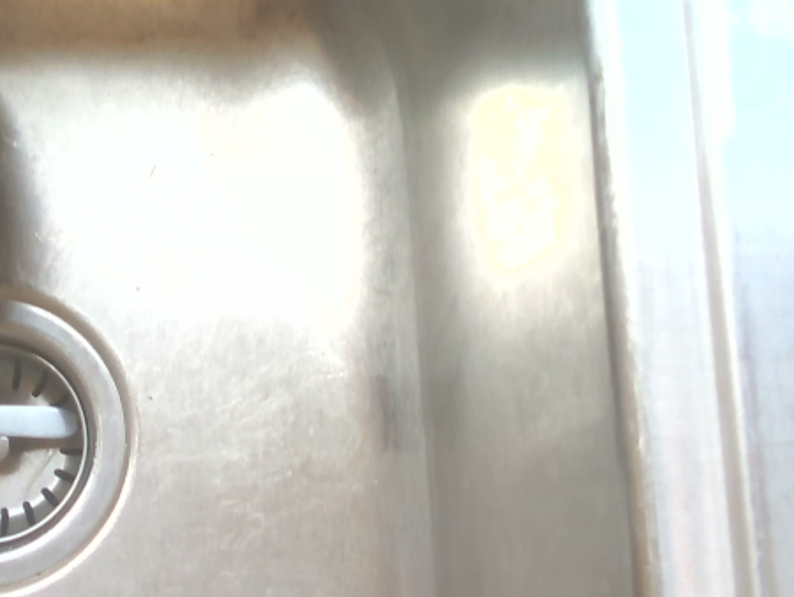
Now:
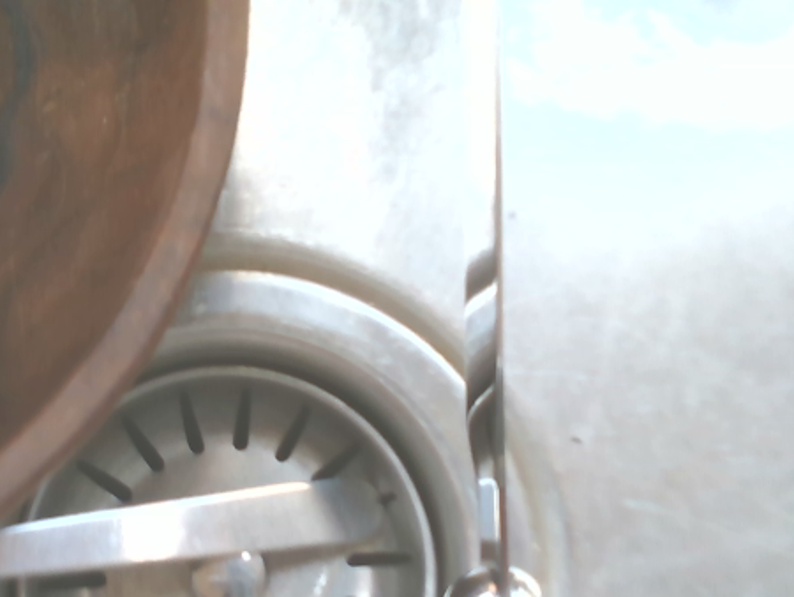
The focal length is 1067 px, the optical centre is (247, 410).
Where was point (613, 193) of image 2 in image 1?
[185, 284]
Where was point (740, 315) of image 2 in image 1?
[235, 349]
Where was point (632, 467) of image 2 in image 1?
[173, 413]
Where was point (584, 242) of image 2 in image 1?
[168, 306]
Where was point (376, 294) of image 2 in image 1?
[68, 317]
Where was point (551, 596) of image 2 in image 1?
[127, 469]
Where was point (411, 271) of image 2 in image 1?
[86, 308]
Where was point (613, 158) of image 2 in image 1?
[188, 267]
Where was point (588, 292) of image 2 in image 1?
[166, 329]
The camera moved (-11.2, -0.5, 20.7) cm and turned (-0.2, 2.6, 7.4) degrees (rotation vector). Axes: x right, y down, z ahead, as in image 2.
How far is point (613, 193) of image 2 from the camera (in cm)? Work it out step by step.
Same point in image 1: (185, 284)
Lens distortion: small
Corrected for the turn = (185, 284) rotated by (0.2, -2.6, -7.4) degrees = (120, 292)
Parallax in x = 120 − 613 = -493 px
Pixels from centre = 120 − 247 = -127 px
Depth = (focal length × move right − pixels from centre × move ahead) ÷ parallax = (1067 × (-11.2) − (-127) × 20.7) ÷ (-493) = (-11950.4 − (-2628.9)) ÷ (-493) = -9321.5 ÷ (-493) = 18.9 cm
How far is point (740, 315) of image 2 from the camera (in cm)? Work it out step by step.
Same point in image 1: (235, 349)
Lens distortion: small
Corrected for the turn = (235, 349) rotated by (0.2, -2.6, -7.4) degrees = (179, 350)
Parallax in x = 179 − 740 = -561 px
Pixels from centre = 179 − 247 = -68 px
Depth = (focal length × move right − pixels from centre × move ahead) ÷ parallax = (1067 × (-11.2) − (-68) × 20.7) ÷ (-561) = (-11950.4 − (-1407.6)) ÷ (-561) = -10542.8 ÷ (-561) = 18.8 cm
